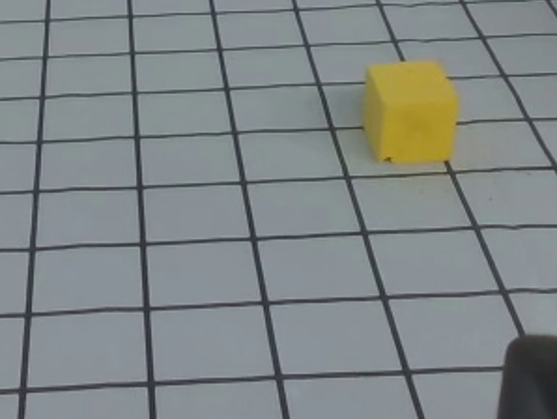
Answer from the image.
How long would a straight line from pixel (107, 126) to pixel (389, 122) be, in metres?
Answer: 0.133 m.
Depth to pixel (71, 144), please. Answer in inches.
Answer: 20.6 in.
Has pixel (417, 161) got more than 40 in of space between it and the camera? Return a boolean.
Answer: False
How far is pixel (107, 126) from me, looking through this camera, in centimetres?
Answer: 53.5 cm.
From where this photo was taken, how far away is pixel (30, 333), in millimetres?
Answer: 431 mm.
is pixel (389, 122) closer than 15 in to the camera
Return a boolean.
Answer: False
